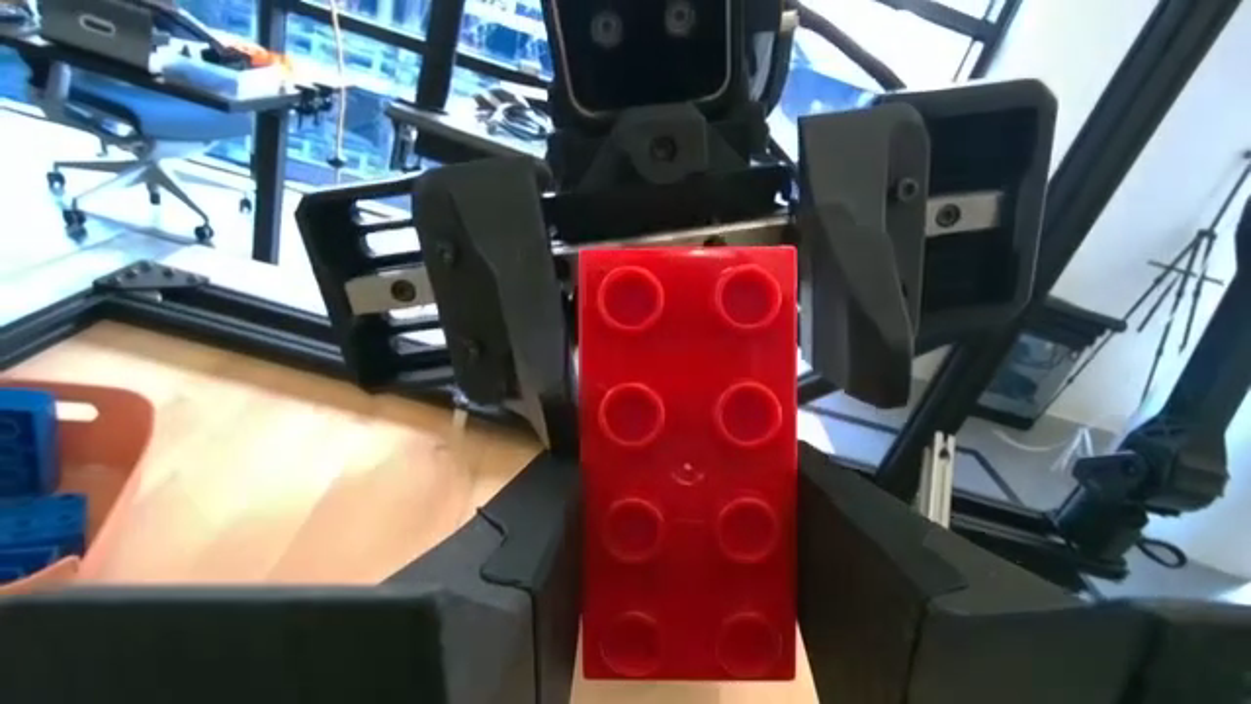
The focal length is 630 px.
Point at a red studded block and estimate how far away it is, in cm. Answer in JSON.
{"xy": [689, 480], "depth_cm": 9.2}
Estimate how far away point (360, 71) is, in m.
3.035
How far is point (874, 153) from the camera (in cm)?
14.0
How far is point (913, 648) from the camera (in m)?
0.061
